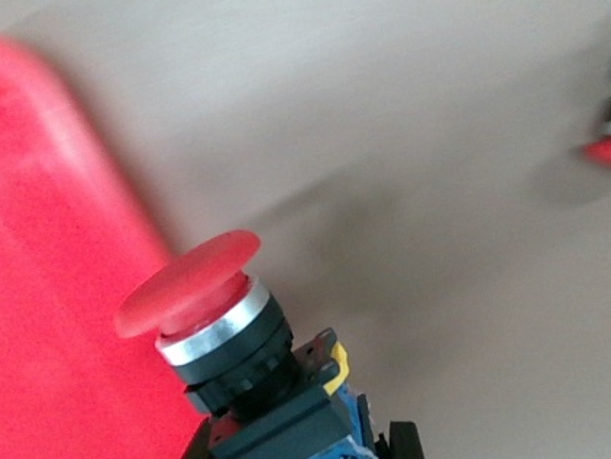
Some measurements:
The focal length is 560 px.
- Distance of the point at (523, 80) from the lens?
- About 244 mm
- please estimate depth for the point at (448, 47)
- About 240 mm
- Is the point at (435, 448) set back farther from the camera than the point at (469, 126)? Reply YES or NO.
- YES
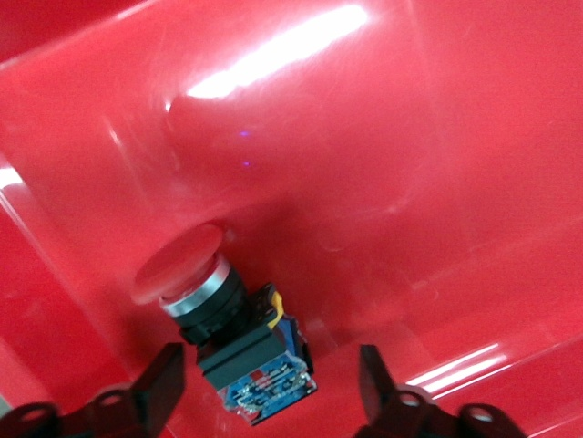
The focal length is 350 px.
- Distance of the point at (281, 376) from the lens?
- About 135 mm
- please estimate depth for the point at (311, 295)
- About 159 mm
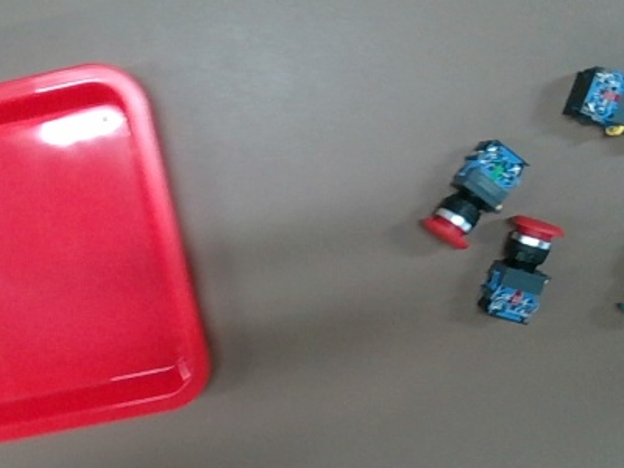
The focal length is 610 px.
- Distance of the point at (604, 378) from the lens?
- About 524 mm
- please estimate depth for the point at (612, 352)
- About 522 mm
